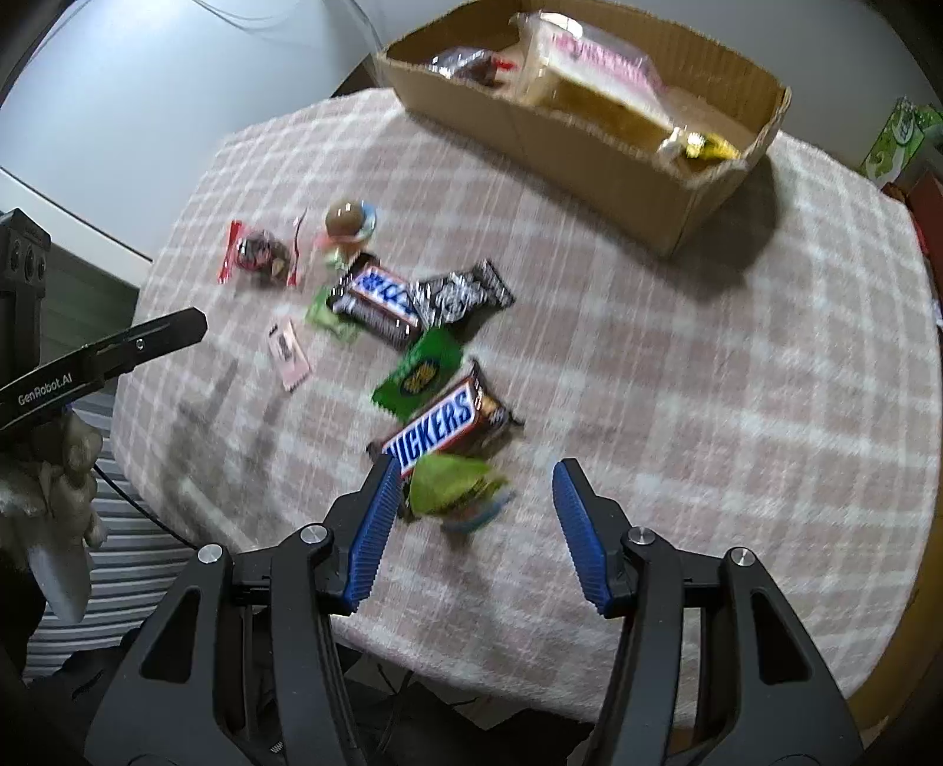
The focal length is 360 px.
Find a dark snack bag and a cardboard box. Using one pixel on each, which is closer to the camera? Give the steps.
Dark snack bag: pixel (368, 293), depth ≈ 18.3 cm
Cardboard box: pixel (659, 203), depth ≈ 13.0 cm
Comparison: 13.0 < 18.3
Closer: cardboard box
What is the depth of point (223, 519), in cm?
19.4
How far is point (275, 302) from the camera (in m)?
0.225
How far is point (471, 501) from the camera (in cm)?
14.8
